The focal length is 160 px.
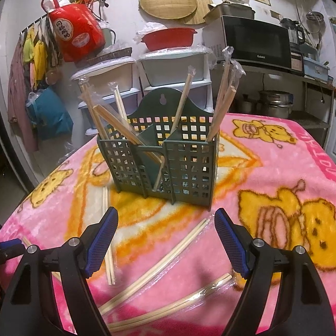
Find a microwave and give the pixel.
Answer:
(256, 44)

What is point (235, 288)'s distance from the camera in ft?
0.403

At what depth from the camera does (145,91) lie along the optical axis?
719 millimetres

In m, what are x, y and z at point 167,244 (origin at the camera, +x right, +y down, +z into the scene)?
(-0.001, 0.098, 0.187)

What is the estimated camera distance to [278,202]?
207 millimetres

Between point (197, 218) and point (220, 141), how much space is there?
0.243 metres

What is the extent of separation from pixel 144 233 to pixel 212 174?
12.1 centimetres

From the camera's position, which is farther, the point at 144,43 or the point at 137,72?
the point at 144,43

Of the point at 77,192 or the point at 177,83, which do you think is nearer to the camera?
the point at 77,192

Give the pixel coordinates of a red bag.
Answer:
(74,28)

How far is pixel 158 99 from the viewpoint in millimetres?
233

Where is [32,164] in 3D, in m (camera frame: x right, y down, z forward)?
(-1.248, -0.043, 1.065)

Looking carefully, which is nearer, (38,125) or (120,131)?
(120,131)

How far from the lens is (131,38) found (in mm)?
764

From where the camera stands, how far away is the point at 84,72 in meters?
0.591

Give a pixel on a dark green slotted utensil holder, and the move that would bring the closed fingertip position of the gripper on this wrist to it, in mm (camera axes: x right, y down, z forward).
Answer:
[163, 160], offset (-7, -48, 90)

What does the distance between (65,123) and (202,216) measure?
1115mm

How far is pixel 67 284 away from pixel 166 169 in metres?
0.184

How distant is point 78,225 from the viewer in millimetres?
225

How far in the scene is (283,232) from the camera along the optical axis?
0.163m
